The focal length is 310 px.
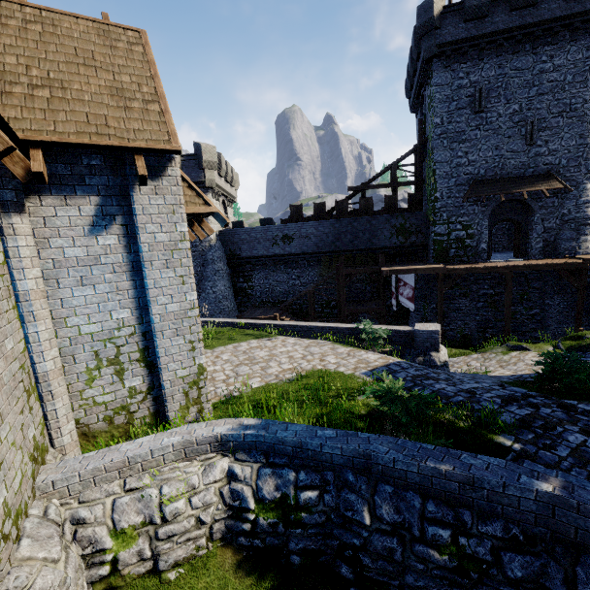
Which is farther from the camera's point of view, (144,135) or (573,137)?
(573,137)

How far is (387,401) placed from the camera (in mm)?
5792

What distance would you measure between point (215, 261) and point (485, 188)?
2099 centimetres

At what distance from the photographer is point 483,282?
22253mm

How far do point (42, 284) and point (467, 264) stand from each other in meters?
23.2

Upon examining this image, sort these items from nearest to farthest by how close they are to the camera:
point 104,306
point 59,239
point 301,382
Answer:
point 59,239
point 104,306
point 301,382

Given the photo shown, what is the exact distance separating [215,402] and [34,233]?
534 cm

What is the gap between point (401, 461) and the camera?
15.3ft

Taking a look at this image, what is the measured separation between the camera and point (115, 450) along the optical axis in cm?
541

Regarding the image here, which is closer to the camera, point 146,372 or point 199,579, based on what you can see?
point 199,579

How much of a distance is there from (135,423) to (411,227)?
24.0 m

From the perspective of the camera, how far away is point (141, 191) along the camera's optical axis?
616 centimetres

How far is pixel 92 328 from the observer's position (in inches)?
243

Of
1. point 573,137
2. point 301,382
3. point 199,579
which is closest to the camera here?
point 199,579

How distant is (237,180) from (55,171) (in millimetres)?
31514

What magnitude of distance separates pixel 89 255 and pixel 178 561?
5570 mm

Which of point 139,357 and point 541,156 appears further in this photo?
point 541,156

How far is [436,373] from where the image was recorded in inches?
371

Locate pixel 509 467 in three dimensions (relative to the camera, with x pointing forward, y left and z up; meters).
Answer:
(4.34, -3.01, -2.41)

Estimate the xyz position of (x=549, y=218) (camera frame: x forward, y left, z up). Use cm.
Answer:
(2097, -1718, 514)

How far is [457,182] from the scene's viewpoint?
2199 centimetres

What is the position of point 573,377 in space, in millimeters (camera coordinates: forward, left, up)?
(8282, -7430, -2217)

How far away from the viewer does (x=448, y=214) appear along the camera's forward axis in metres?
22.5
